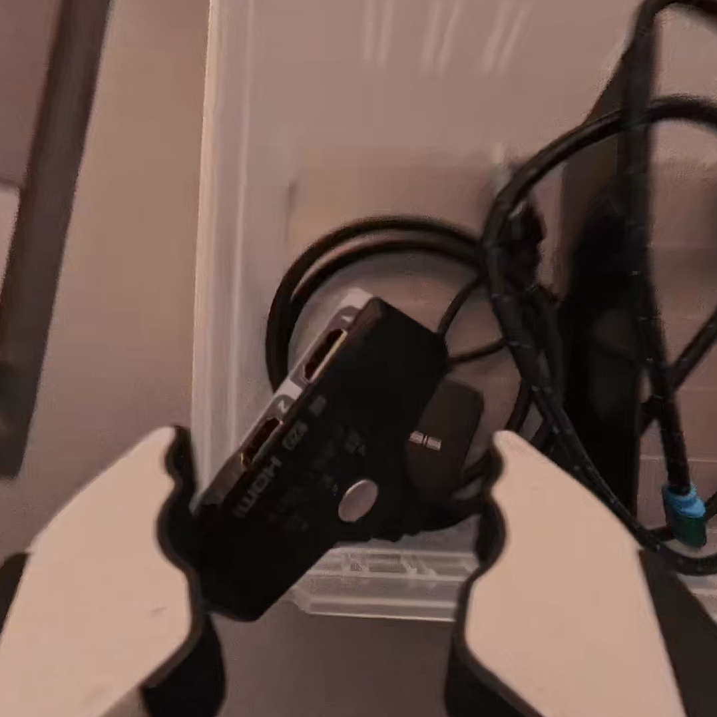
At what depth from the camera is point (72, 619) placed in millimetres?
69

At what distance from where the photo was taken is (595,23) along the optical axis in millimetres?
223

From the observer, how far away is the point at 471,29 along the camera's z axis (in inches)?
8.85

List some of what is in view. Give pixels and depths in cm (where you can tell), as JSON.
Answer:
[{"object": "pale counter", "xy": [116, 382], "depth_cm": 25.8}, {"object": "clear plastic bin", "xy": [393, 579]}, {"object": "round silver button", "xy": [359, 498], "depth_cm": 14.4}]

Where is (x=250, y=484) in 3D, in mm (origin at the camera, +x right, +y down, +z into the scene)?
(-27, 33, 126)

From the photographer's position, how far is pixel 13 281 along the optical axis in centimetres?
26.6

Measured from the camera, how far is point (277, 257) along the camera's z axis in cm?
27.3

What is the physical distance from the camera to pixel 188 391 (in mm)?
259

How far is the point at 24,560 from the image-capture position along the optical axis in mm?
80

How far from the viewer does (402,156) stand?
28.6 centimetres
